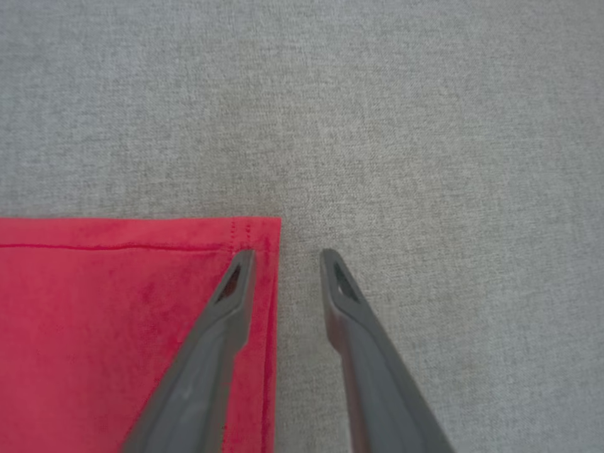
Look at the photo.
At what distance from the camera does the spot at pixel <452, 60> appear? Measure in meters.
0.142

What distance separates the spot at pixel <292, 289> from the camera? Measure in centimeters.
11.3

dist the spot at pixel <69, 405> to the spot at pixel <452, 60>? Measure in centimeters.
20.3

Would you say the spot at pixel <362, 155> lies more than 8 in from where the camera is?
no

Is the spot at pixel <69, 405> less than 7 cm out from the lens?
no

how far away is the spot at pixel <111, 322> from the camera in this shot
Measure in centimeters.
10.0

